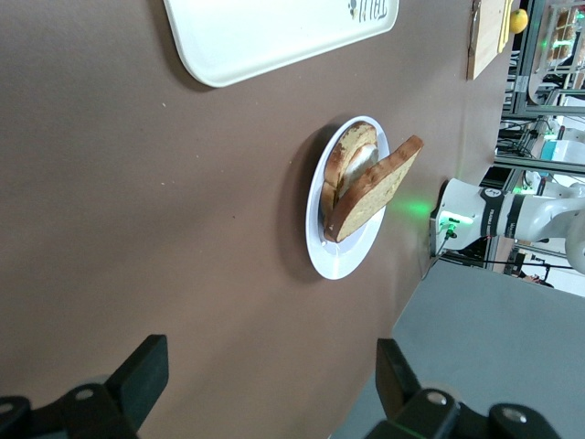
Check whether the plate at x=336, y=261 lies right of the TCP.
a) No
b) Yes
b
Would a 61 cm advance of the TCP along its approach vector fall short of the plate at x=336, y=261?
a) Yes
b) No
b
